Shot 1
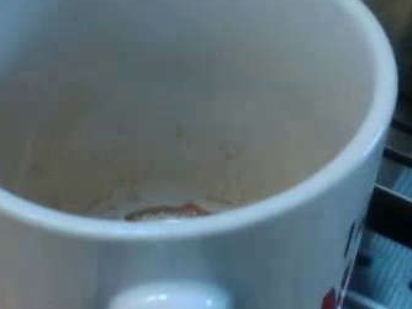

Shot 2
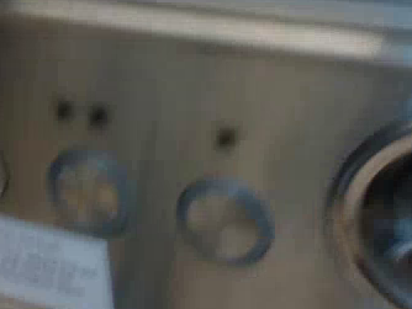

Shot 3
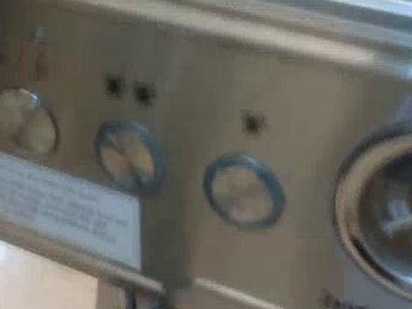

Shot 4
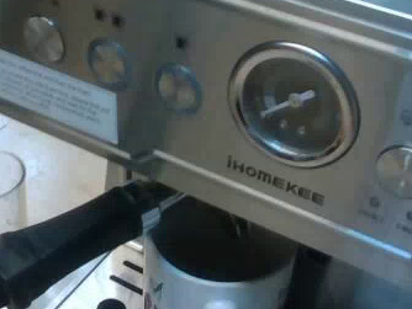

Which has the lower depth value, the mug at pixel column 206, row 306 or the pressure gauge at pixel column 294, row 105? the pressure gauge
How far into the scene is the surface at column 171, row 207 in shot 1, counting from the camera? 19.5 cm
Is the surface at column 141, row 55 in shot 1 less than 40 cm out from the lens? yes
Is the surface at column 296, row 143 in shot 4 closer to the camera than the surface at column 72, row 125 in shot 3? no
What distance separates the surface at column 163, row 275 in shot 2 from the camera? 16.0 cm
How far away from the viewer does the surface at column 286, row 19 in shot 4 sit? 24.2 cm
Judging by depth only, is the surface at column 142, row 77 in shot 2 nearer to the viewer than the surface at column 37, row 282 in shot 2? yes
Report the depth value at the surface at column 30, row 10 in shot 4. 29.4 cm
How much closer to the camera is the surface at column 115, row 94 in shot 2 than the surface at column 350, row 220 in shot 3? 2.3 cm
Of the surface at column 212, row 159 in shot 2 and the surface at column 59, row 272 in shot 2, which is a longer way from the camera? the surface at column 59, row 272 in shot 2
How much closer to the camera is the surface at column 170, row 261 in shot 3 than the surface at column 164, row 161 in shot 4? 10.4 cm
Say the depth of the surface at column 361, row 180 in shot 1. 12.4 cm
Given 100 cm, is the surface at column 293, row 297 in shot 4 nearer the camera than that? yes
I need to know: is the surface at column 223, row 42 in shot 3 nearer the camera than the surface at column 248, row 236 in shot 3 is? yes
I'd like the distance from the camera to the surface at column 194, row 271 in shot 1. 10.9 cm
